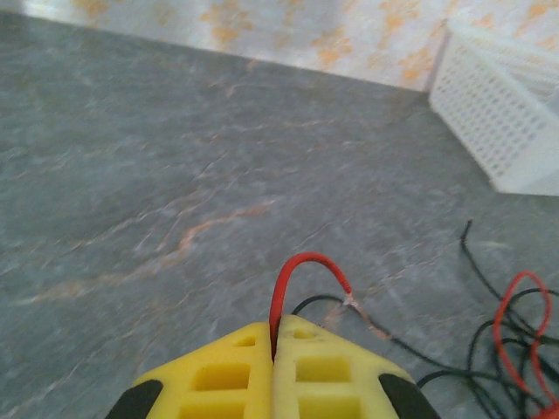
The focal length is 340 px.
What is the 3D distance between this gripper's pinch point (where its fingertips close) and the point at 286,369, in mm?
29

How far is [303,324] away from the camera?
0.087m

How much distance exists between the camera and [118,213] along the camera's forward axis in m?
0.235

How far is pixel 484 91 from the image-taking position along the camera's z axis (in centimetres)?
40.4

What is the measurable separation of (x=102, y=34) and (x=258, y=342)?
406 millimetres

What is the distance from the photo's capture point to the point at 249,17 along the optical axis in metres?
0.401

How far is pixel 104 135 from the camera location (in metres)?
0.276

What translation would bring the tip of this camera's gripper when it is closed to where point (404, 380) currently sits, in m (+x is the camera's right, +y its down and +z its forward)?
(0.022, -0.004, -0.032)

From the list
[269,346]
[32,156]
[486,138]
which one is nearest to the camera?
[269,346]

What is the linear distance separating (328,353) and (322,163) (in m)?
0.284

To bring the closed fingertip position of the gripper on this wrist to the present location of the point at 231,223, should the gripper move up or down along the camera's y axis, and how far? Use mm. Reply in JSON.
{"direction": "up", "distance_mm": 24}

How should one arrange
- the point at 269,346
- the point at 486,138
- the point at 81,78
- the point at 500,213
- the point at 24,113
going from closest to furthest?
the point at 269,346
the point at 24,113
the point at 81,78
the point at 500,213
the point at 486,138

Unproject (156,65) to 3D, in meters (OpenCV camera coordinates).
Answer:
(-0.125, -0.153, 0.361)

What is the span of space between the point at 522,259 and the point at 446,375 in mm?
186

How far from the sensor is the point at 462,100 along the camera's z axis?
44.4cm

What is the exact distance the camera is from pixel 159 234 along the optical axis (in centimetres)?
23.5

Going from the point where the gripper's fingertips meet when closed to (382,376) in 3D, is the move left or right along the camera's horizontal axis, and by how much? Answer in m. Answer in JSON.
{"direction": "right", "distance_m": 0.018}

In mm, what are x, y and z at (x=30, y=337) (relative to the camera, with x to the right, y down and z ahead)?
(-125, 65, 174)

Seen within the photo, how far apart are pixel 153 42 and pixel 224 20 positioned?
85mm

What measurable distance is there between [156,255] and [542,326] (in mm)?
297

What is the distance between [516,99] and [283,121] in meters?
0.247

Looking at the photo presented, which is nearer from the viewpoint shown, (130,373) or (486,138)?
(130,373)

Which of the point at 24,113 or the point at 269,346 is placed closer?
the point at 269,346

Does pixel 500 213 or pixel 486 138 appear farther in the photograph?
pixel 486 138

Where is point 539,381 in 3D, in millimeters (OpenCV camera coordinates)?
(191, 124, 247)

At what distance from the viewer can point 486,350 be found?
0.260 meters

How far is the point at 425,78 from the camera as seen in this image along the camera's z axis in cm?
53.0
